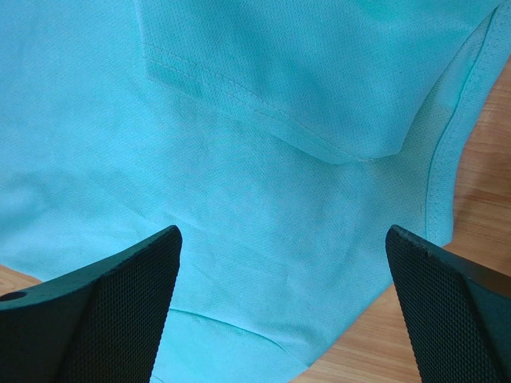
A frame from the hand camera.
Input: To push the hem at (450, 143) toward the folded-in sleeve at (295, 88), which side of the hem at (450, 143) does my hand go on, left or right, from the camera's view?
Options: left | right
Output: right
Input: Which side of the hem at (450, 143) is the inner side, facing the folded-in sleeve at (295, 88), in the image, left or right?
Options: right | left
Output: left
